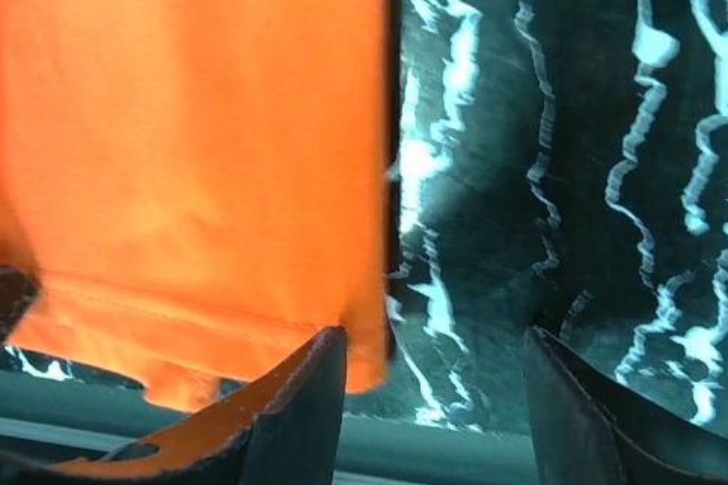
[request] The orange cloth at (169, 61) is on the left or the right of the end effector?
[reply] left
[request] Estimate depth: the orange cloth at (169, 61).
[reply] 140 mm
